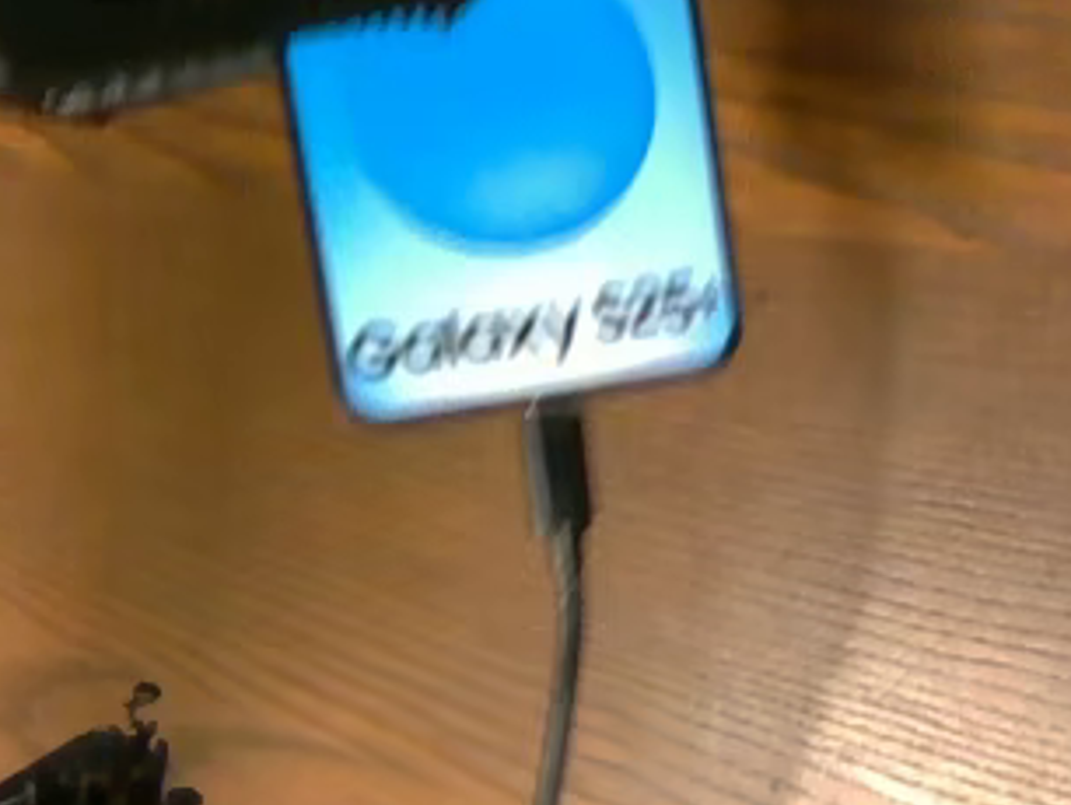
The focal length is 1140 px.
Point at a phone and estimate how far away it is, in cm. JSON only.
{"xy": [498, 131], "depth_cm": 19.7}
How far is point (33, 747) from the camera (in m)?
0.445
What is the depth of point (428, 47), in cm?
19.6
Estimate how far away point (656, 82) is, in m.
0.198
